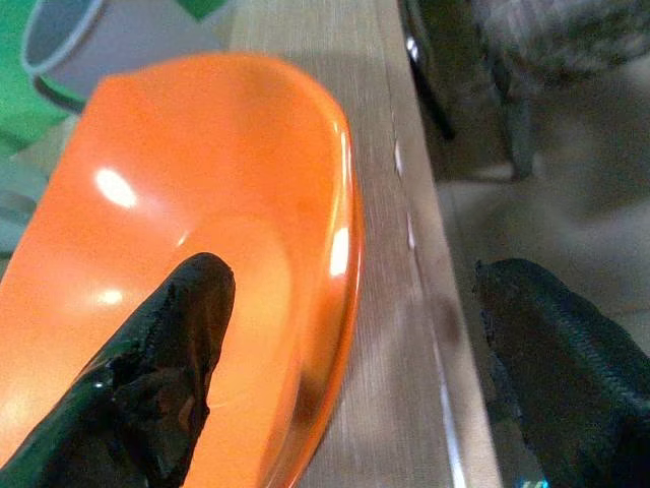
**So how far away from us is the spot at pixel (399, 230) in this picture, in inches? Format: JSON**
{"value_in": 6.4}

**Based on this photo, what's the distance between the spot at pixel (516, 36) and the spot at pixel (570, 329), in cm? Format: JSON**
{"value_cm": 48.5}

